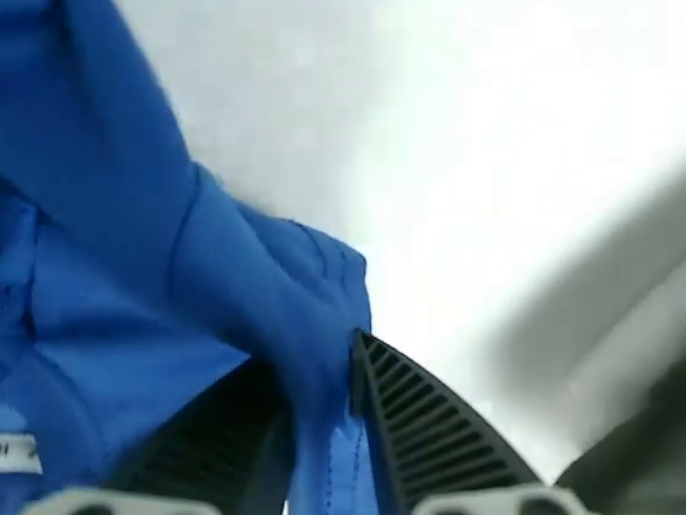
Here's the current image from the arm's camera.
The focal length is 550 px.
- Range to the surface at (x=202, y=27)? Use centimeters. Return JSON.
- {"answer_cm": 13.7}
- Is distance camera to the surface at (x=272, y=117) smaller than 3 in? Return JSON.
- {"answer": false}
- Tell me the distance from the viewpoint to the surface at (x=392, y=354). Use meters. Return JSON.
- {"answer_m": 0.123}
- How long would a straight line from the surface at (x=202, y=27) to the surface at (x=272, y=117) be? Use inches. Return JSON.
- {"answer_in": 1.0}
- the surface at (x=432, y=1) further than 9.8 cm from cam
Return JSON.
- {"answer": true}
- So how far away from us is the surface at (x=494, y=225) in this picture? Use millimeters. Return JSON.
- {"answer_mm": 155}
